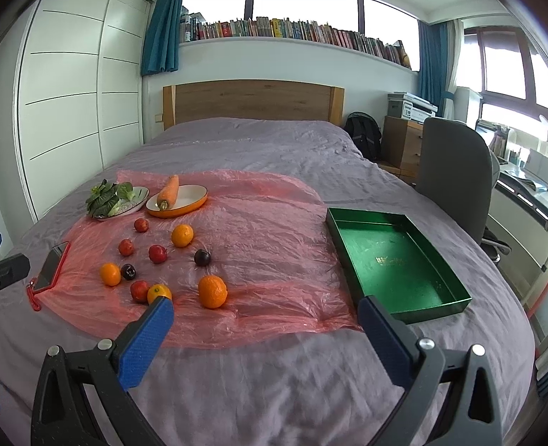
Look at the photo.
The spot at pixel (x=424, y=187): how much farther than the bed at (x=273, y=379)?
approx. 53.0 cm
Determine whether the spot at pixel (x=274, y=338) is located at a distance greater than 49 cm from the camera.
nope
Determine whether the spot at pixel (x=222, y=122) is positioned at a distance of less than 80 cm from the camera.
nope
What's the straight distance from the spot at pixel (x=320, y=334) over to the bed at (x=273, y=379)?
approx. 8.1 cm
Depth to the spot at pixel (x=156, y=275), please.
approx. 30.8 cm
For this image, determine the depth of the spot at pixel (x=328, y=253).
approx. 38.1 cm
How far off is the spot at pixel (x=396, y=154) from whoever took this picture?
approx. 157.5 cm
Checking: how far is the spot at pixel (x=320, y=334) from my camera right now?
approx. 23.7 cm
